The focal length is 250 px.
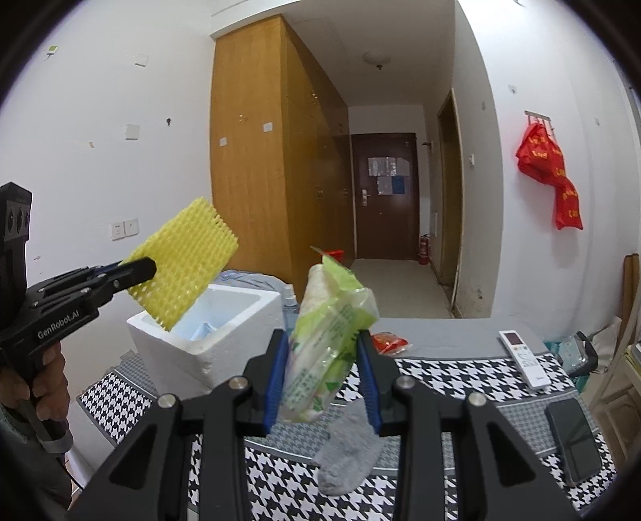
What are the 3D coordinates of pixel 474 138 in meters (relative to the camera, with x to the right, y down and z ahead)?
(1.073, -0.935, 1.271)

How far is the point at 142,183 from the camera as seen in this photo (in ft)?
3.33

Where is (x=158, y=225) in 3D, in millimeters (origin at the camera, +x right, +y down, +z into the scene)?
(-932, -268, 1168)

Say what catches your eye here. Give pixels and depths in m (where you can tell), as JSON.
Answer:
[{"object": "dark phone", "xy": [573, 439]}, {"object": "bottle", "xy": [289, 306], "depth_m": 0.492}, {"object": "white remote", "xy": [523, 356], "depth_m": 0.328}, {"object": "grey sock", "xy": [348, 453], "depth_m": 0.236}, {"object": "open white foam box", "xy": [208, 341], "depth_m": 0.233}, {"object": "red packet", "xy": [386, 342], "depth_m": 0.448}]

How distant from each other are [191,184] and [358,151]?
2.94 m

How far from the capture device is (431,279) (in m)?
2.95

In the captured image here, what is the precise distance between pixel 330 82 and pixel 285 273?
2456 millimetres

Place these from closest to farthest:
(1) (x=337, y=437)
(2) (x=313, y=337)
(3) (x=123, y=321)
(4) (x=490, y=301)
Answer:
(2) (x=313, y=337)
(1) (x=337, y=437)
(3) (x=123, y=321)
(4) (x=490, y=301)

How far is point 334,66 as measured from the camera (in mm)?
1997

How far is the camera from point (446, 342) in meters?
0.46

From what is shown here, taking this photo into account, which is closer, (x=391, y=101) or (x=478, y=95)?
(x=478, y=95)

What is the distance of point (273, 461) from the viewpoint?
23.7 cm

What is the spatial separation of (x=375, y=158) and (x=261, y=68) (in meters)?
2.67

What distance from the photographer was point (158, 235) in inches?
6.86

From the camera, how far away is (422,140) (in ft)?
10.49

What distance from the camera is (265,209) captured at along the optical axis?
1.52 meters

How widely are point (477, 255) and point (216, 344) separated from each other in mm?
1740

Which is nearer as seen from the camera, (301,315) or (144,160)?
(301,315)
